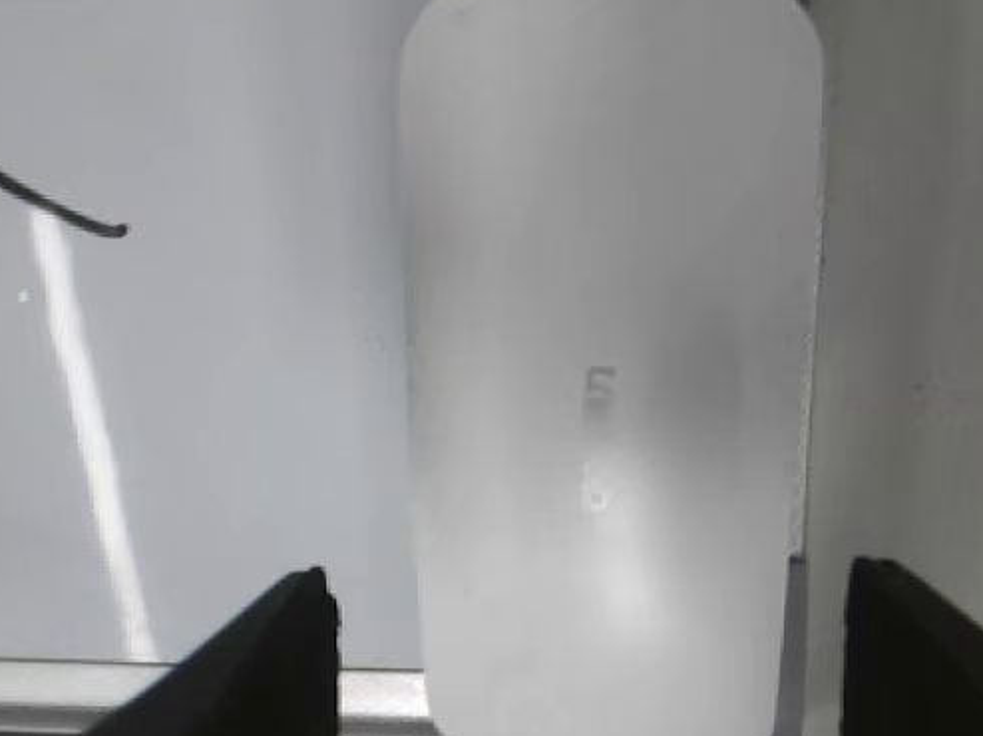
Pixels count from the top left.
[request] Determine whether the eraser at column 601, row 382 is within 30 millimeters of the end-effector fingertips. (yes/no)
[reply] No
